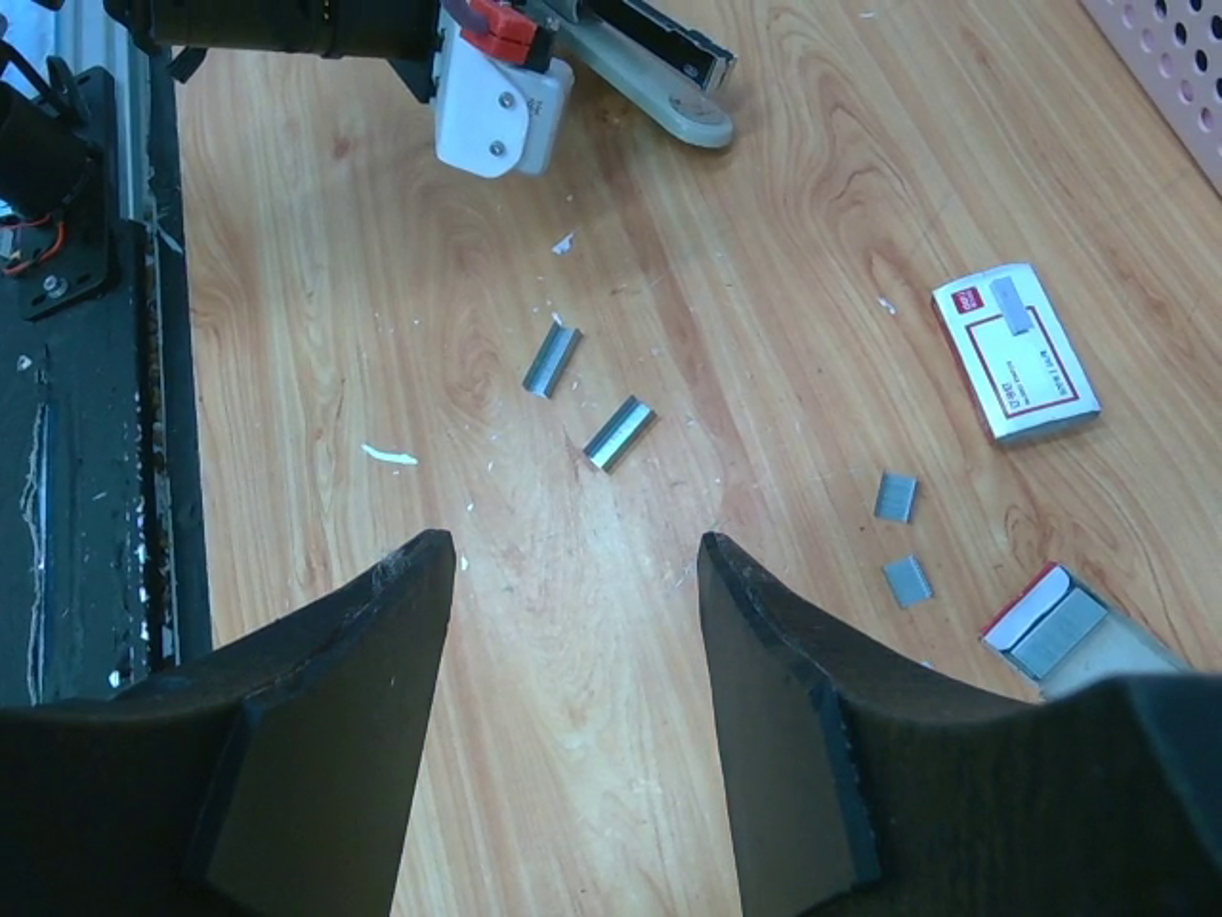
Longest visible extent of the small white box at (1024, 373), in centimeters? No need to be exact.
about 7cm
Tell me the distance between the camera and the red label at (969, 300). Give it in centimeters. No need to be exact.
about 30cm
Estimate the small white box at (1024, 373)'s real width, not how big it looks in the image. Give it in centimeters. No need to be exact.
about 4cm
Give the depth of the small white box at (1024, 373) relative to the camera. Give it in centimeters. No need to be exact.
about 28cm
